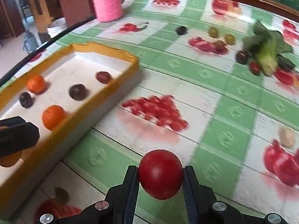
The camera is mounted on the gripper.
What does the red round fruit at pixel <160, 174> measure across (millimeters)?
It's about 28mm across.
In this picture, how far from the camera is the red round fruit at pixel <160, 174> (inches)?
4.1in, roughly.
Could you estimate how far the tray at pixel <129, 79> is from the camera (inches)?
The depth is 9.7in.
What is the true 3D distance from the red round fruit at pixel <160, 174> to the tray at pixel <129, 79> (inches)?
Roughly 6.8in.
